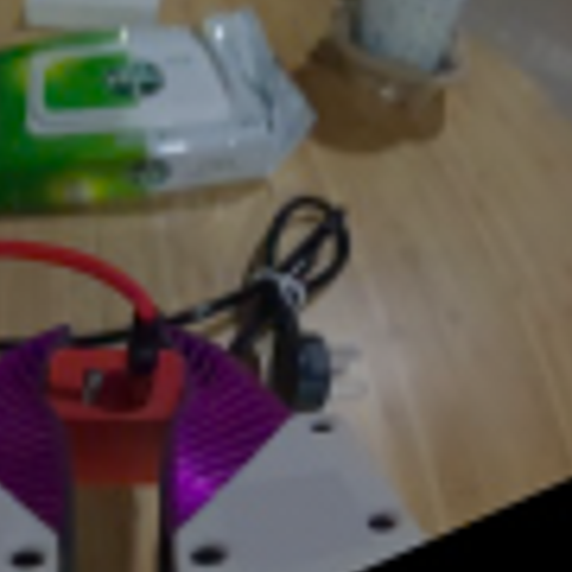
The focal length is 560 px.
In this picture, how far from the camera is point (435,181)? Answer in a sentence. The z-distance from the camera to point (435,181) is 36.2 centimeters.
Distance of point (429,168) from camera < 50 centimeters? Yes.
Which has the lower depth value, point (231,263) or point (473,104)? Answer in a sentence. When point (231,263) and point (473,104) are compared by distance to the camera, the closer is point (231,263).
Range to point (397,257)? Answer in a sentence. The distance from the camera to point (397,257) comes out to 32.1 centimeters.
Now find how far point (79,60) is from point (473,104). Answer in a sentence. distance from point (473,104) to point (79,60) is roughly 30.7 centimeters
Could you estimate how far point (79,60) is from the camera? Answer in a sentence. From the viewpoint of this photo, point (79,60) is 29.2 centimeters away.
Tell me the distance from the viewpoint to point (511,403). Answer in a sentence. Relative to the camera, point (511,403) sits at a depth of 28.3 centimeters.
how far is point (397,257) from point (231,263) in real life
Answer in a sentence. The estimated distance from point (397,257) to point (231,263) is 9.7 centimeters.
